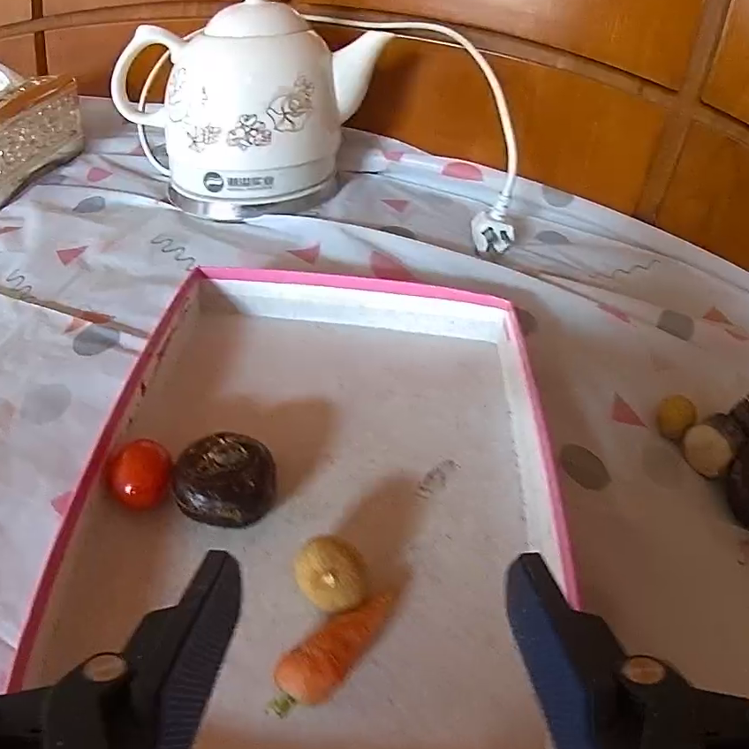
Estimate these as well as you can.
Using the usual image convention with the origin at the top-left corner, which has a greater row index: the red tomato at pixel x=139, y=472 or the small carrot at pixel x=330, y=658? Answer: the small carrot
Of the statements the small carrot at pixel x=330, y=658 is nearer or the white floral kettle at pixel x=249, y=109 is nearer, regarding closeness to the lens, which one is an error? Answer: the white floral kettle is nearer
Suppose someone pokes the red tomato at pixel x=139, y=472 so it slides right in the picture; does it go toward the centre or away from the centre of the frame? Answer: toward the centre
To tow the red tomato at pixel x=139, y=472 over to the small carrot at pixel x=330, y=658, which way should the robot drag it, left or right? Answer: right
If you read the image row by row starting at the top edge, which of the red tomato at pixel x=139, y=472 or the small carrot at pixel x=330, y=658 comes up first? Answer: the red tomato
